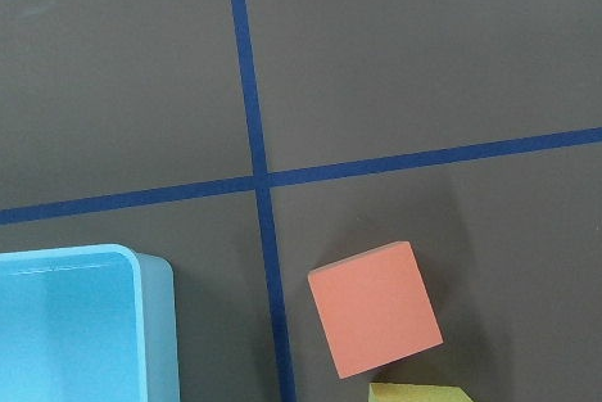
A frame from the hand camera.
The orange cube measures 61 mm across.
